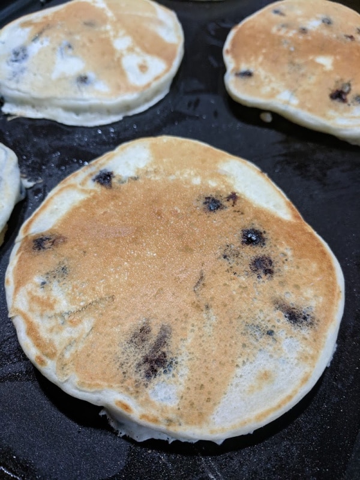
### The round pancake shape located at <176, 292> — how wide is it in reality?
roughly 0.120m

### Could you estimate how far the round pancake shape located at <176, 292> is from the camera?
roughly 0.228m

